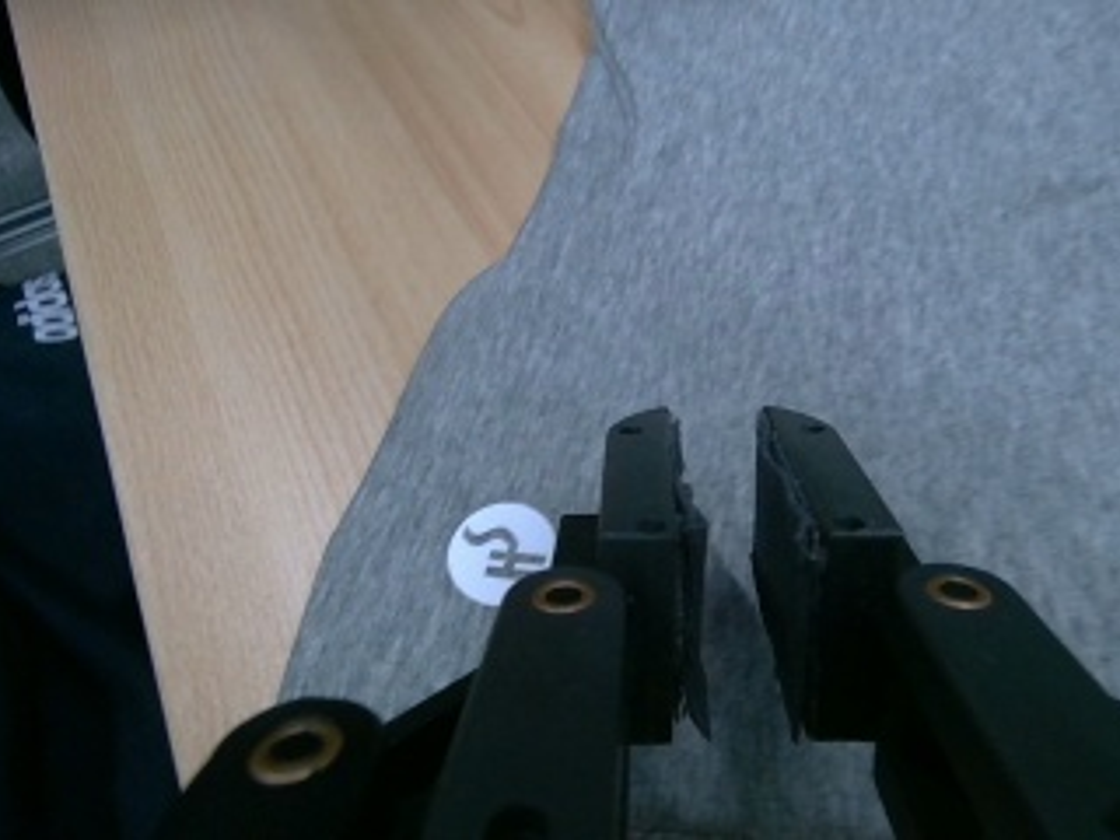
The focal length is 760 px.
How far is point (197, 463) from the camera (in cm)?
14.2
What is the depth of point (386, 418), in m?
0.144
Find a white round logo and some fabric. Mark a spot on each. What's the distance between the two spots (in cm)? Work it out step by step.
White round logo: at (505, 537), depth ~ 10.3 cm
Fabric: at (988, 229), depth ~ 14.9 cm
Gap in the image plane ~ 10.1 cm
Depth gap = 14.9 - 10.3 = 4.6 cm
Straight-line distance = sqrt(gap in the image plane**2 + depth gap**2) = sqrt(10.1**2 + 4.6**2) = 11.1 cm
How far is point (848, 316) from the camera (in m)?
0.135
